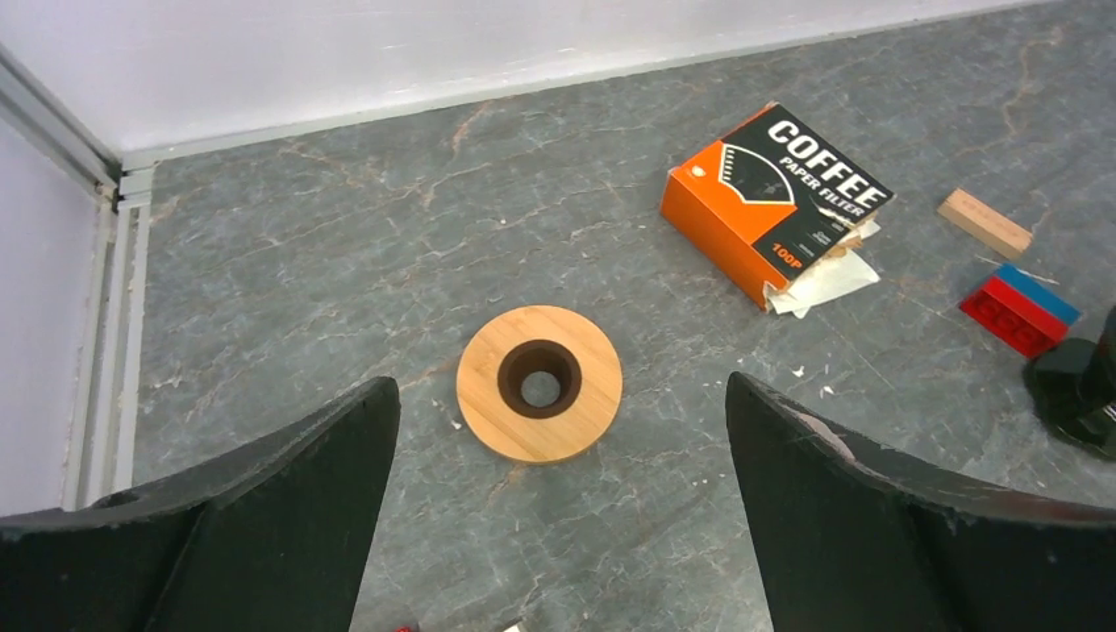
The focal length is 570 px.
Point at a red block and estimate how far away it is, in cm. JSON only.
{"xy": [1024, 325], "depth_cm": 44.0}
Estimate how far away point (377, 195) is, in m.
0.52
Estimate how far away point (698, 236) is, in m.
0.48
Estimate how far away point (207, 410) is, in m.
0.42
